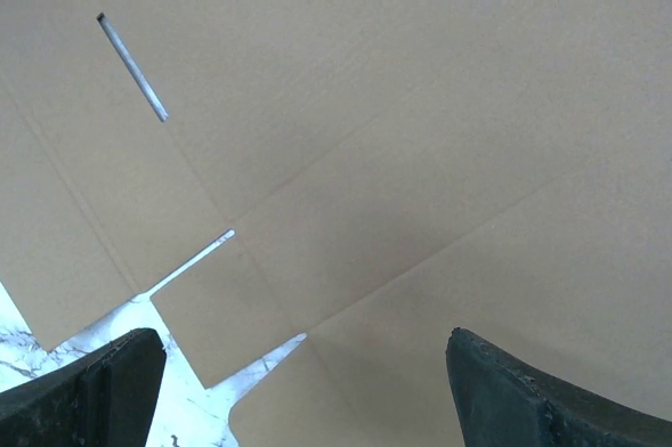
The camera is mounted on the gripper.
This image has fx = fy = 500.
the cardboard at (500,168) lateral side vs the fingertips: right
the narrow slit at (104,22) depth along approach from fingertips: 16.7 centimetres
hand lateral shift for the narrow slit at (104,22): 9.9 centimetres left
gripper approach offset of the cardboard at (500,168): 7.7 centimetres
